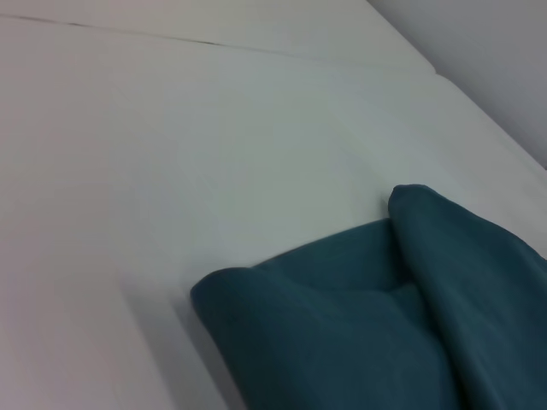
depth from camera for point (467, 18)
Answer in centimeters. 76.0 centimeters
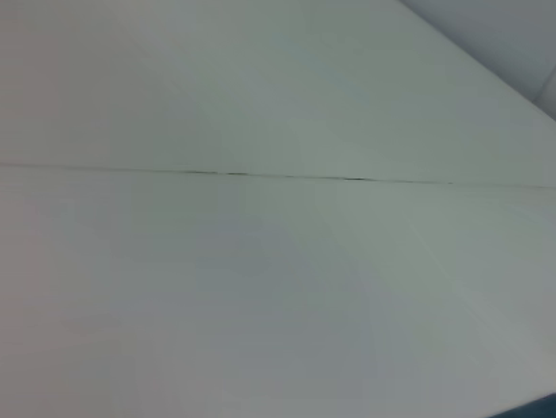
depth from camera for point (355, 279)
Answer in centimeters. 47.2 centimeters
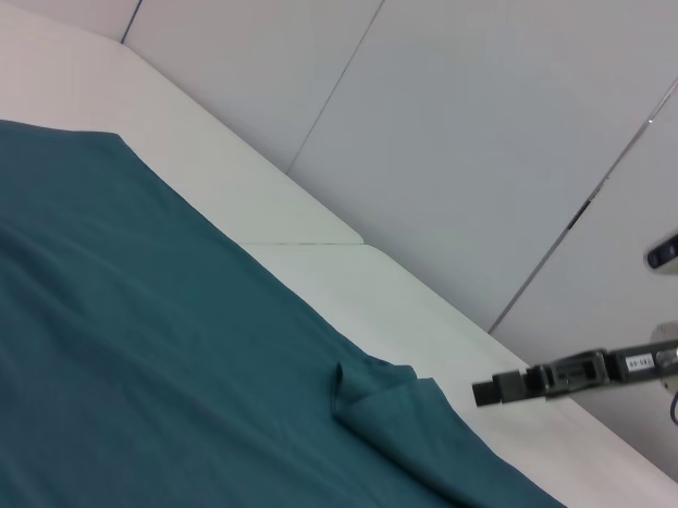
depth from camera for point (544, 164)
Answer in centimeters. 84.0 centimeters
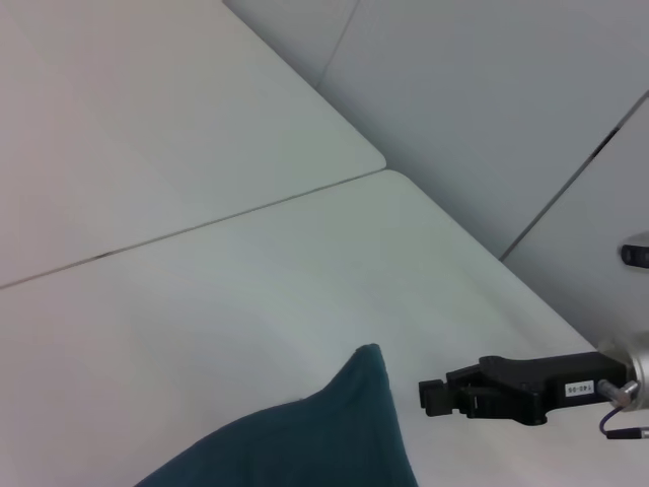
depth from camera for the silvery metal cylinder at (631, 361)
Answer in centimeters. 46.7 centimeters
